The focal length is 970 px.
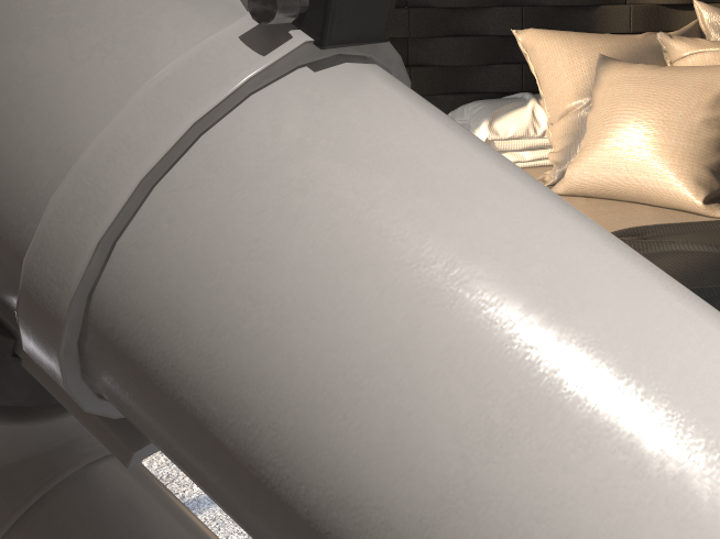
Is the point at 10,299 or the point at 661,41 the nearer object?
the point at 10,299

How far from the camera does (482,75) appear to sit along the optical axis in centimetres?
335

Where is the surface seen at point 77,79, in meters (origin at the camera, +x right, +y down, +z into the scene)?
(-0.05, -0.04, 0.20)

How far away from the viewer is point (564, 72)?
110 inches

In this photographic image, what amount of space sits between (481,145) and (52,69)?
0.09m

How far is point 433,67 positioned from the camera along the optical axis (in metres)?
3.31

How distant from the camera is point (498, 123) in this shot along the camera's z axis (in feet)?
9.68

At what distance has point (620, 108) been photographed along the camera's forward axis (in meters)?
2.46

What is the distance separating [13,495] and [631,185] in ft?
7.49

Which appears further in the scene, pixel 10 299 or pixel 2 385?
pixel 2 385

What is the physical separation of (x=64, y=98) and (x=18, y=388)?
0.34ft

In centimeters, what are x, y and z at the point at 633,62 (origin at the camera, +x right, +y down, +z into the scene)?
(80, -61, 274)

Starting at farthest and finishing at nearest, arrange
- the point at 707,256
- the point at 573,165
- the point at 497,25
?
the point at 497,25 > the point at 573,165 > the point at 707,256

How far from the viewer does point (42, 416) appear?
28cm

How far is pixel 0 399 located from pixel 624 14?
3.35 metres

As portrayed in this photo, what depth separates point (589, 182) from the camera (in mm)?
2490

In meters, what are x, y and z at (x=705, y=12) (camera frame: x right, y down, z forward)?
(1.08, -0.81, 2.90)

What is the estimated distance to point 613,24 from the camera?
3325 millimetres

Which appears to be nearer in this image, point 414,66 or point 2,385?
point 2,385

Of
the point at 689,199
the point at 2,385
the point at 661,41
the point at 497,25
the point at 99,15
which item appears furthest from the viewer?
the point at 497,25

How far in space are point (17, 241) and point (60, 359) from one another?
0.03 metres

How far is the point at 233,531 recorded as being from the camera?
7.39 feet
